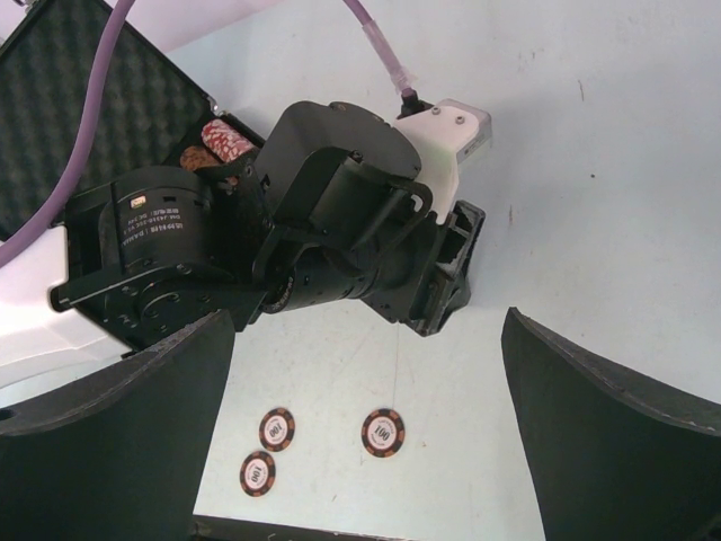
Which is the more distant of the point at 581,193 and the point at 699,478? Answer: the point at 581,193
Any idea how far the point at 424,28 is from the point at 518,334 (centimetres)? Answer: ~53.6 centimeters
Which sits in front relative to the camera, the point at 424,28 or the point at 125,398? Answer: the point at 125,398
